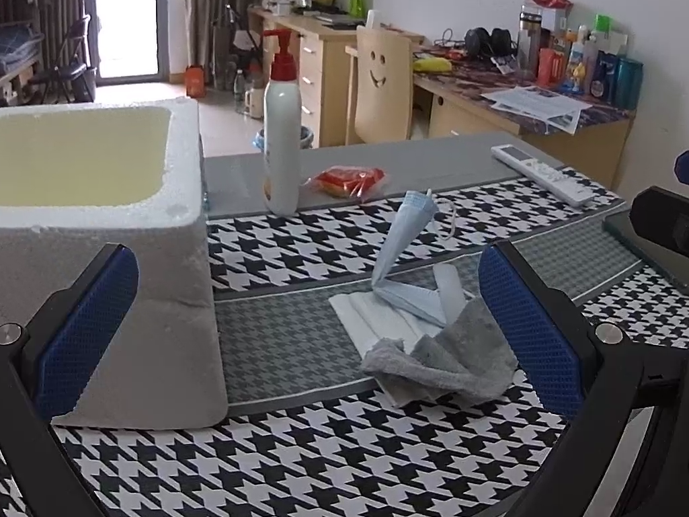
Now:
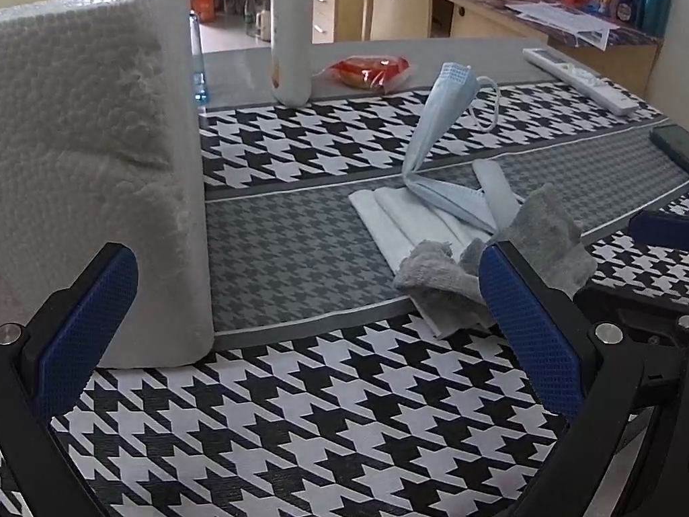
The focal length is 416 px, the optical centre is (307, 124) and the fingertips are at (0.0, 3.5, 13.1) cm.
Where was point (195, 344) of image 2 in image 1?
[215, 413]
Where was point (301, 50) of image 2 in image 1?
[289, 168]
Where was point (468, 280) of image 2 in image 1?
[412, 368]
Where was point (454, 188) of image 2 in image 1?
[415, 290]
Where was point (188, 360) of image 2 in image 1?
[209, 423]
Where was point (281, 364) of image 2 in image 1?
[277, 425]
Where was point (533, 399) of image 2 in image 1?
[468, 451]
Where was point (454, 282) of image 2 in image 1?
[401, 370]
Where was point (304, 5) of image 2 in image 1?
[291, 132]
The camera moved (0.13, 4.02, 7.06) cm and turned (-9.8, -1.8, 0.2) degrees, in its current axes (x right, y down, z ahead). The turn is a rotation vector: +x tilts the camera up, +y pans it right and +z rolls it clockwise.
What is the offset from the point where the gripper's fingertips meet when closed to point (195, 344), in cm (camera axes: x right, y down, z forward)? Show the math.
Same point in image 1: (215, 413)
Lens distortion: too large to triangulate
Estimated depth ≈ 15.8 cm
Right of the camera ≈ -4.8 cm
Down from the camera ≈ 9.6 cm
Offset = (right, down, depth) - fingertips = (-4.8, 9.6, 15.8) - (0.0, 3.5, 13.1) = (-4.8, 6.1, 2.7) cm
If I closed now, would that point be between the fingertips? no
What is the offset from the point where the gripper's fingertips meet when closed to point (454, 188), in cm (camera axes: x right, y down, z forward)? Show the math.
Same point in image 1: (415, 290)
Lens distortion: too large to triangulate
Estimated depth ≈ 27.0 cm
Right of the camera ≈ 10.1 cm
Down from the camera ≈ 4.4 cm
Offset = (right, down, depth) - fingertips = (10.1, 4.4, 27.0) - (0.0, 3.5, 13.1) = (10.1, 0.9, 13.9) cm
If I closed now, would that point be between the fingertips? no
